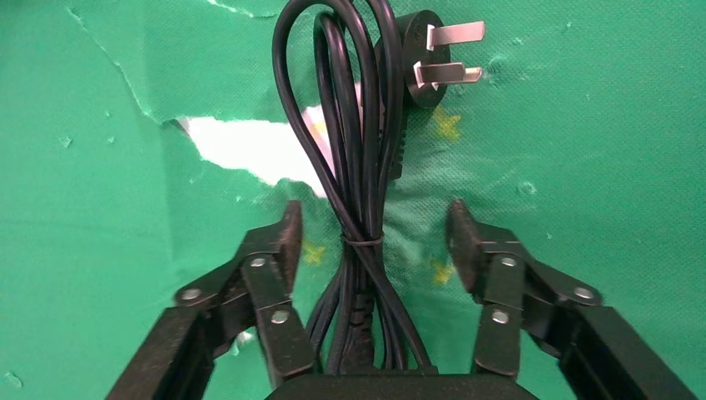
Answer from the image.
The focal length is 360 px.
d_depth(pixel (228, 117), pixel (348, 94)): 2.1 inches.
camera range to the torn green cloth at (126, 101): 7.9 inches.
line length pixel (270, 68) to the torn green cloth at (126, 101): 3.6 inches.
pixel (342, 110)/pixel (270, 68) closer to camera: Pixel (342, 110).
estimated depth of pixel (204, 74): 7.4 inches.
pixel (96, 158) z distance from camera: 8.4 inches.
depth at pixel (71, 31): 7.9 inches.
